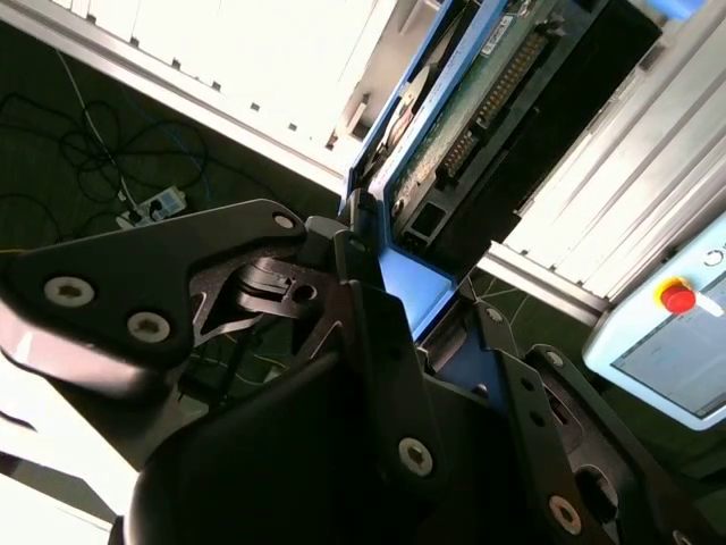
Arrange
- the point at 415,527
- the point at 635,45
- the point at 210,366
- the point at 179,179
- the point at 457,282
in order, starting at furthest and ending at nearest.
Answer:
the point at 210,366 → the point at 179,179 → the point at 457,282 → the point at 635,45 → the point at 415,527

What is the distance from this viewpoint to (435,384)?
9.2 centimetres

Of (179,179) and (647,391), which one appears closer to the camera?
(647,391)

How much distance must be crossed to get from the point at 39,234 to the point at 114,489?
1.73 metres

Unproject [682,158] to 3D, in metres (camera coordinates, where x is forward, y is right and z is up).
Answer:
(0.435, 0.314, 0.110)

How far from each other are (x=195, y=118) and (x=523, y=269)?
38.0 cm

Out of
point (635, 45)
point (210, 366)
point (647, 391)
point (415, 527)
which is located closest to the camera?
point (415, 527)

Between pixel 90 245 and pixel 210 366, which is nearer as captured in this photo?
pixel 90 245

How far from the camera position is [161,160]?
1.33 meters

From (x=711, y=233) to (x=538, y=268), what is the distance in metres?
0.16

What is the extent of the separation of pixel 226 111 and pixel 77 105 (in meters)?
1.11

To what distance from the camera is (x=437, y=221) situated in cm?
13.0

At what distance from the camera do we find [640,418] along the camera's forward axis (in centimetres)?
174.6

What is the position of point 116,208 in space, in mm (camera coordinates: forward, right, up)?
(1406, -774, 195)

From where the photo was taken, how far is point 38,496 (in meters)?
0.29

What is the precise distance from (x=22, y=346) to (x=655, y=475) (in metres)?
0.12

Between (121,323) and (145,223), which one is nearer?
(121,323)

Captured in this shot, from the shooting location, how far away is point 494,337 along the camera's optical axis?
116 millimetres

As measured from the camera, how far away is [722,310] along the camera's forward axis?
479 mm

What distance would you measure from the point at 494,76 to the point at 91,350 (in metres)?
0.11

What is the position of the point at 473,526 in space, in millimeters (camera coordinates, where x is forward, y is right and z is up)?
(67, 17, -39)

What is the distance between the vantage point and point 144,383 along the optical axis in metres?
0.07

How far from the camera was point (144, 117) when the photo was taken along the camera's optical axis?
1271mm
